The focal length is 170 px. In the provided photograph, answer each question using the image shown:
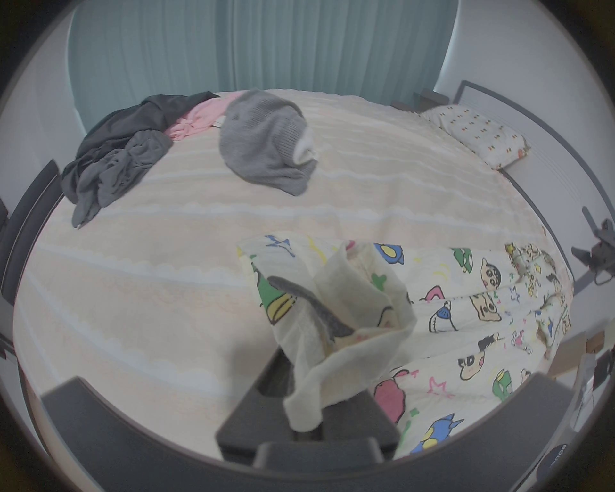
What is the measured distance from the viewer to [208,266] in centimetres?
12.8

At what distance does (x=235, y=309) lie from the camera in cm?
11.1

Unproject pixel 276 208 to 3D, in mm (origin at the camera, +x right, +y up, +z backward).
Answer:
(-32, 40, -172)

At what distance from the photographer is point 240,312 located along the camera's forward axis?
11.1 cm

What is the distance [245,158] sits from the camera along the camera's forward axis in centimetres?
17.1

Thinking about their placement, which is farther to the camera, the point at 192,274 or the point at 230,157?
the point at 230,157

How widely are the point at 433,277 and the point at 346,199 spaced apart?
0.405 feet

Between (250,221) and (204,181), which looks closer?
(250,221)

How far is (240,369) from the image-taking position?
0.09 meters

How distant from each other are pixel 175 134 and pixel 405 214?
0.49 meters

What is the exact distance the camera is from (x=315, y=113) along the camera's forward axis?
15.83 inches

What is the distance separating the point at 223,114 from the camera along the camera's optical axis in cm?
31.1

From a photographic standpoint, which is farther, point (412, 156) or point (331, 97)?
point (331, 97)

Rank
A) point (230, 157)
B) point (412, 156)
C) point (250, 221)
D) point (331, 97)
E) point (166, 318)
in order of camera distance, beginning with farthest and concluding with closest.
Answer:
point (331, 97) → point (412, 156) → point (230, 157) → point (250, 221) → point (166, 318)

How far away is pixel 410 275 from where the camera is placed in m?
0.12

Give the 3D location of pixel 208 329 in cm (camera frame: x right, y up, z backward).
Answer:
(-7.0, -6.0, -10.0)

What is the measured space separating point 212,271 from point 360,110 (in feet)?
2.56

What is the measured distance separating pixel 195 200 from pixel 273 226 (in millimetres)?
105

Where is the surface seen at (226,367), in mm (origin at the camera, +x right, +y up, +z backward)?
(-53, -80, -87)

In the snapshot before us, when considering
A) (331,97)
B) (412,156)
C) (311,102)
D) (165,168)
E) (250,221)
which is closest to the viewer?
(250,221)

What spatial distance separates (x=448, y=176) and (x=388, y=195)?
0.24 meters

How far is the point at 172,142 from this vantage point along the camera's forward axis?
27.3cm

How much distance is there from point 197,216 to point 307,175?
5.47 inches
